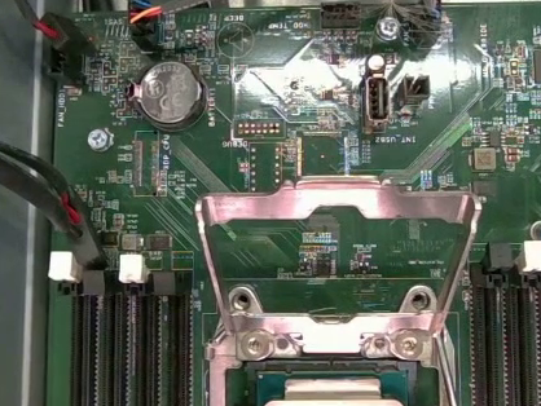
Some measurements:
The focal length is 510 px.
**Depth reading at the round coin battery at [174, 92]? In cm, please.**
approximately 16.3 cm

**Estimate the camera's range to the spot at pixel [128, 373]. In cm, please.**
approximately 16.2 cm

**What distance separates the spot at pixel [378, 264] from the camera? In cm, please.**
approximately 15.9 cm

